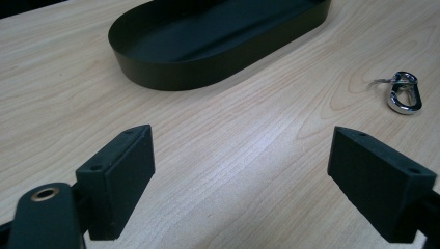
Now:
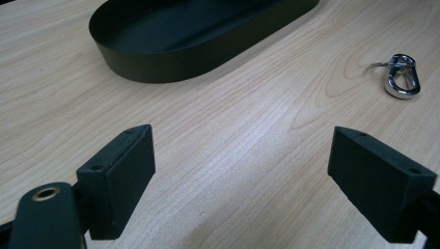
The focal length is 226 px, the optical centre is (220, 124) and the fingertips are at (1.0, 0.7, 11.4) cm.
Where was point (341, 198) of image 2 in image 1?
[343, 207]
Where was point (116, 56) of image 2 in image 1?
[131, 64]
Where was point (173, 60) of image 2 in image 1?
[185, 70]
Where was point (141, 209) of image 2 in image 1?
[152, 209]
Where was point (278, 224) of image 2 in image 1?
[282, 229]
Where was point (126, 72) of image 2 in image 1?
[140, 79]
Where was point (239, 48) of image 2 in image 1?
[248, 60]
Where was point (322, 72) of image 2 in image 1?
[327, 86]
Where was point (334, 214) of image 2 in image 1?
[336, 221]
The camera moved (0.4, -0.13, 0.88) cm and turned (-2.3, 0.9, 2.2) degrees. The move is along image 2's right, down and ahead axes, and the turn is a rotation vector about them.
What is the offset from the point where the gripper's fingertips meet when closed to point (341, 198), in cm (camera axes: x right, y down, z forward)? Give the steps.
In image 1: (343, 207)
Lens distortion: small
With the camera's turn undone = (343, 207) rotated by (2.3, -0.9, -2.2) degrees = (340, 192)
Parallax in y = 192 - 198 = -6 px, too small to triangulate
Estimated depth ~ 12.8 cm
Right of the camera = (x - centre x) * depth / focal length = (341 - 220) * 12.8 / 226 = 6.9 cm
Down from the camera = (y - centre y) * depth / focal length = (198 - 124) * 12.8 / 226 = 4.2 cm
Offset = (right, down, depth) - fingertips = (6.9, 4.2, 12.8) - (1.0, 0.7, 11.4) = (5.9, 3.5, 1.4) cm
Between the fingers? no
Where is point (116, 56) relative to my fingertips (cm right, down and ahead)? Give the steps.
In image 1: (131, 64)
Lens distortion: small
With the camera's turn undone = (131, 64) rotated by (2.3, -0.9, -2.2) degrees = (123, 57)
Parallax in x = 123 - 116 = 7 px, too small to triangulate
Estimated depth ~ 18.9 cm
Right of the camera = (x - centre x) * depth / focal length = (116 - 220) * 18.9 / 226 = -8.7 cm
Down from the camera = (y - centre y) * depth / focal length = (56 - 124) * 18.9 / 226 = -5.7 cm
Offset = (right, down, depth) - fingertips = (-8.7, -5.7, 18.9) - (1.0, 0.7, 11.4) = (-9.7, -6.4, 7.5) cm
Between the fingers? no
